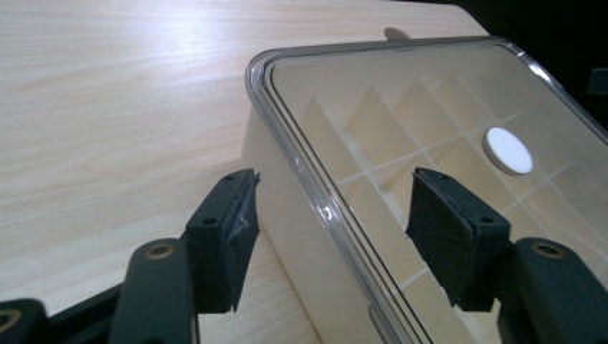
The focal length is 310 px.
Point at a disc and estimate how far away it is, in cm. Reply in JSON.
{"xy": [508, 151], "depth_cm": 19.9}
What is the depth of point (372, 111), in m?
0.244
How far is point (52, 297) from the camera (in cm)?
14.5
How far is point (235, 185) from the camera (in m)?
0.090
